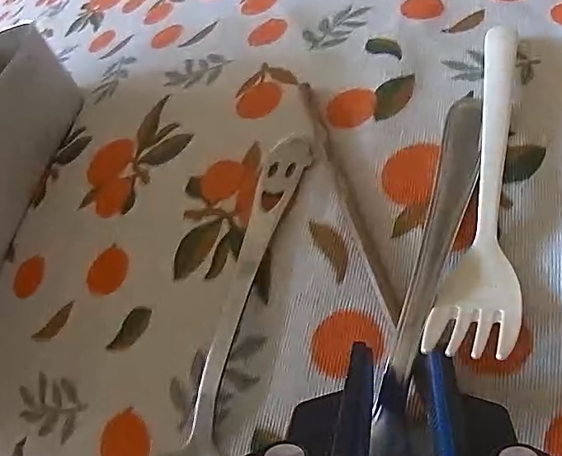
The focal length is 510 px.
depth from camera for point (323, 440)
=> Around 8.7 centimetres.
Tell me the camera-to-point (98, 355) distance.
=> Looks like 17.2 centimetres.
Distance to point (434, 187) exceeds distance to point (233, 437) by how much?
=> Close to 2.1 centimetres.
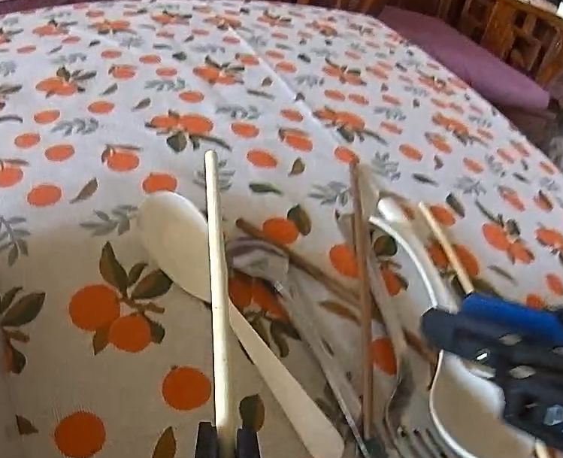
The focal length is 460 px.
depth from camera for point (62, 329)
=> Around 18.8 centimetres.
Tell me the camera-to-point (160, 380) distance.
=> Looks like 18.2 centimetres.
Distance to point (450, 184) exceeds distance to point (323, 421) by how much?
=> Close to 17.5 centimetres.
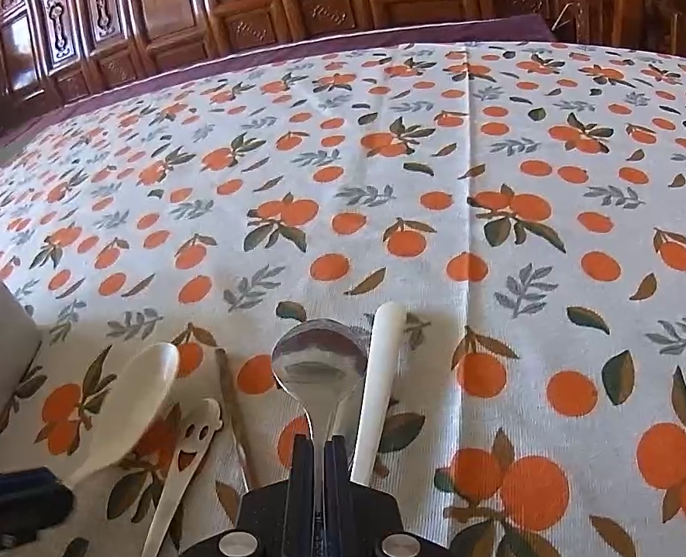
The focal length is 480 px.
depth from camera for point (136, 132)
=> Around 51.1 centimetres.
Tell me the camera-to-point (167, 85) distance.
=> Looks like 108.8 centimetres.
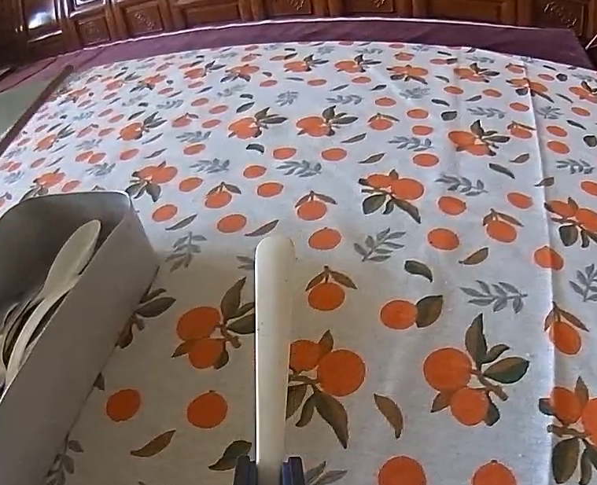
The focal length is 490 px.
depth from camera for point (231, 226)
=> Around 34.0 centimetres.
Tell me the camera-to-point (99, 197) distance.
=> Looks like 30.9 centimetres.
